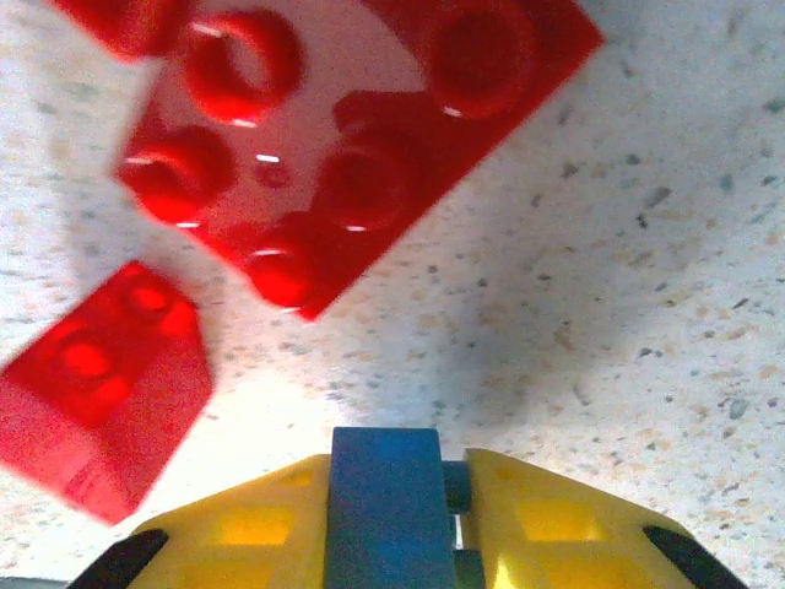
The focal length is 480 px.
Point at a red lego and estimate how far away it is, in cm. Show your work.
Location: (104, 395)
Endpoints: (40, 483), (171, 285)
Size in the image = sqrt((171 - 40)^2 + (483 - 285)^2) = 237 px
True size ≈ 4.1 cm
Depth = focal length * true size / size in the image = 480 * 4.1 / 237 = 8.3 cm
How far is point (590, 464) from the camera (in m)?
0.101
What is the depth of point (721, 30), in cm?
5.4
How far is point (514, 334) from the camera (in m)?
0.085
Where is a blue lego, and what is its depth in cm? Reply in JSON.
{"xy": [388, 520], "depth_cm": 7.5}
